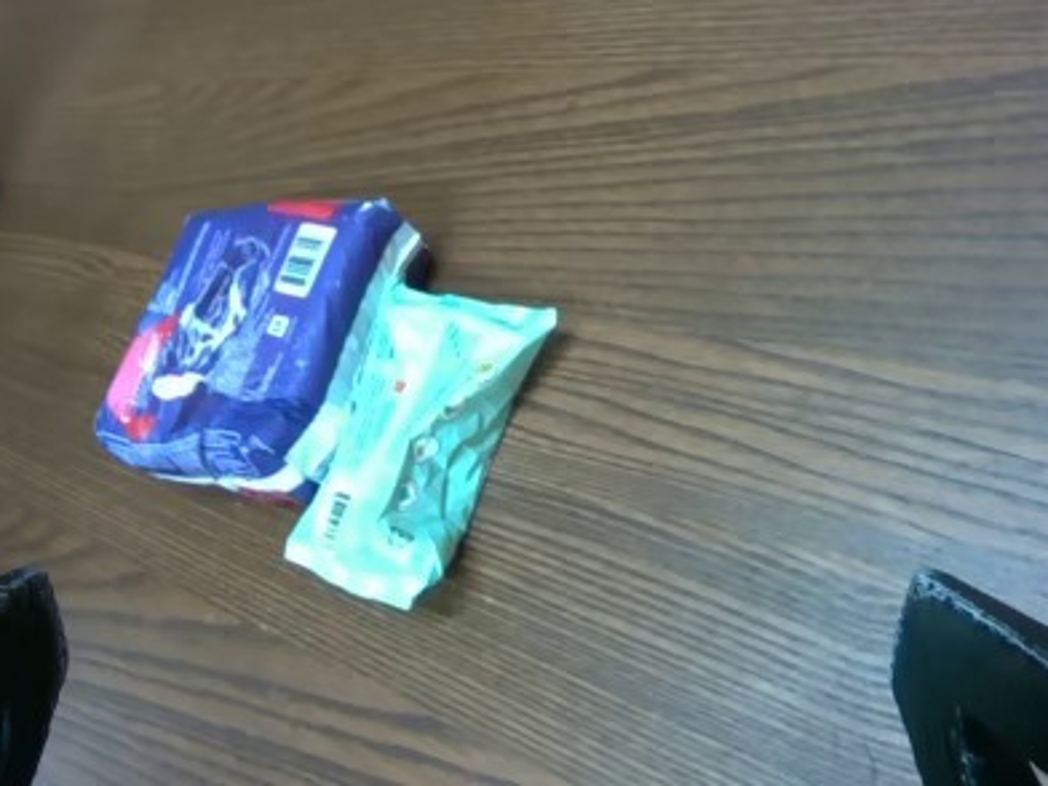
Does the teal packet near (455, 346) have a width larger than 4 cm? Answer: Yes.
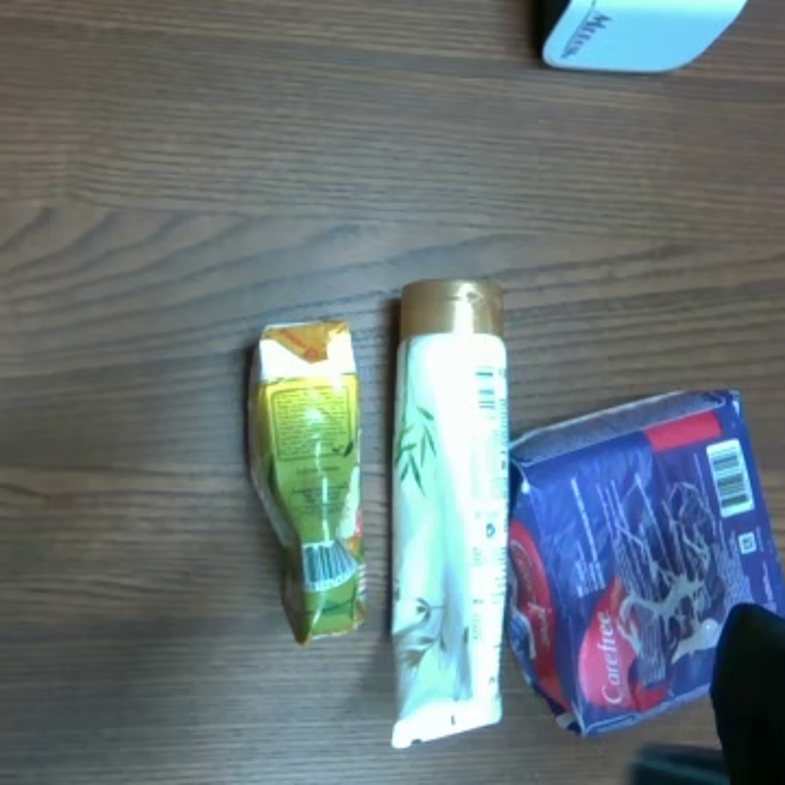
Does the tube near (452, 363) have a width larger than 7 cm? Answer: No.
